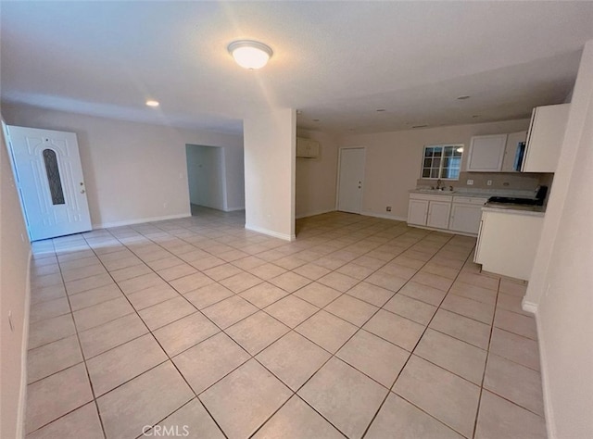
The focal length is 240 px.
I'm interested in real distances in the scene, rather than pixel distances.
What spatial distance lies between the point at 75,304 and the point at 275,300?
2018 mm

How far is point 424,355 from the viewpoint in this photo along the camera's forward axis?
1.79 m

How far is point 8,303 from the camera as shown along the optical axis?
156cm

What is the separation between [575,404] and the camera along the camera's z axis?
1097 mm

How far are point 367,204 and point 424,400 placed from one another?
18.7ft

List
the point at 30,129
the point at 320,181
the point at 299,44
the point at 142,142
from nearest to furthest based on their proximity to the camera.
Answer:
the point at 299,44
the point at 30,129
the point at 142,142
the point at 320,181

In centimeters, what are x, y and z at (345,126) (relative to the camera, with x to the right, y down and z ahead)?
(113, -217, 549)

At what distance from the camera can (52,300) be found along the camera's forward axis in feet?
8.00

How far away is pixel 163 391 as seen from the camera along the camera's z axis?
1488mm

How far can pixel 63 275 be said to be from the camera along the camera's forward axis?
9.75 ft

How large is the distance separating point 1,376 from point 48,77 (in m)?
3.17

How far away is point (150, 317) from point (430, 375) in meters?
2.36

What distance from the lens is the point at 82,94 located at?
331cm

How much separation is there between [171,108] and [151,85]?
1.21 m

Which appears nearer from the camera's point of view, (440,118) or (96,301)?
(96,301)

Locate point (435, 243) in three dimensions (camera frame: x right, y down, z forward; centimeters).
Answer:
(263, 45, 445)

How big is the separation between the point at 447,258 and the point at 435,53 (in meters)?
2.87

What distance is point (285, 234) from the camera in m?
4.55

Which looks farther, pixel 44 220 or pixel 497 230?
pixel 44 220

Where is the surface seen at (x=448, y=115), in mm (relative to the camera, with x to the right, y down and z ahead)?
(2742, -1875, 4234)

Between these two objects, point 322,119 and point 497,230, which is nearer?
point 497,230

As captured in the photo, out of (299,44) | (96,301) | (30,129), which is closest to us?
(299,44)

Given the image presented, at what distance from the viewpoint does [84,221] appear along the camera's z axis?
4.77 meters
